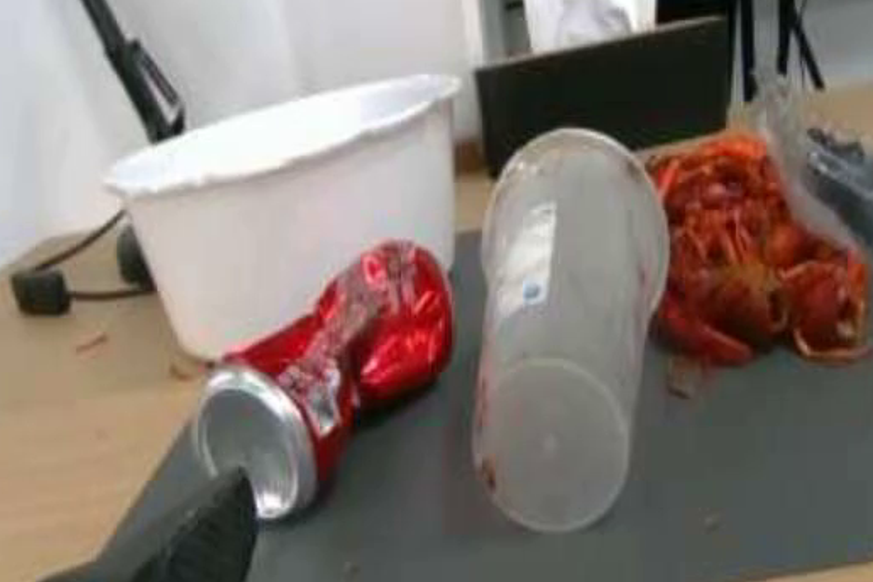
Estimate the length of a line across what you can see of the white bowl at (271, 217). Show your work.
Physical size ≈ 19.0 cm
Edges: (149, 265), (452, 147)
Apparent size = √((452 − 149)² + (265 − 147)²) = 325 px
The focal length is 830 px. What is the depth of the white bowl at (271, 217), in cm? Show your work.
Distance = focal length × physical size ÷ apparent size = 830 × 19.0 ÷ 325 = 48.5 cm
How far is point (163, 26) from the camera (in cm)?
82.8
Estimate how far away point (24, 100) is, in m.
0.84
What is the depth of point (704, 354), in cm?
40.0
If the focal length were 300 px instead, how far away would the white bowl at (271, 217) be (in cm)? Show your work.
Distance = focal length × physical size ÷ apparent size = 300 × 19.0 ÷ 325 = 17.5 cm
